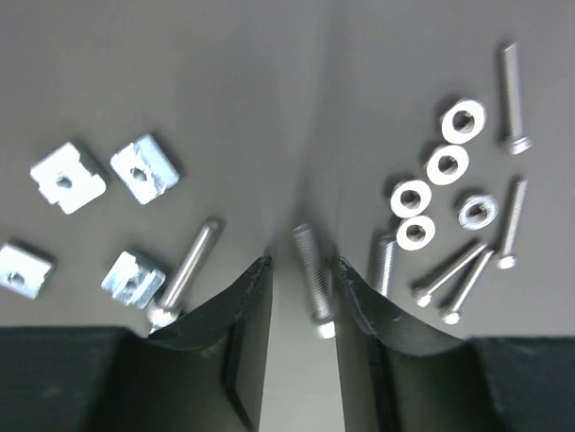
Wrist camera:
[request] Depth comparison between the surface at <265, 62> and the surface at <165, 272>: which is farther?
[reply] surface at <165, 272>
[request] the depth at the surface at <383, 193>, in metres? Just the number.
[reply] 0.136
[request] Compare the depth of the surface at <114, 380> and the surface at <225, 387>. Which is farther?
[reply] surface at <225, 387>
[request] What depth does the camera see the surface at <259, 376> at, in metres? Just the number.
[reply] 0.104
[request] Give me the range from the camera to the surface at <301, 124>. In metres, please. Just the number.
[reply] 0.127
[request] The surface at <383, 193> is how far from the surface at <225, 387>, in metres? Just the number.
[reply] 0.095
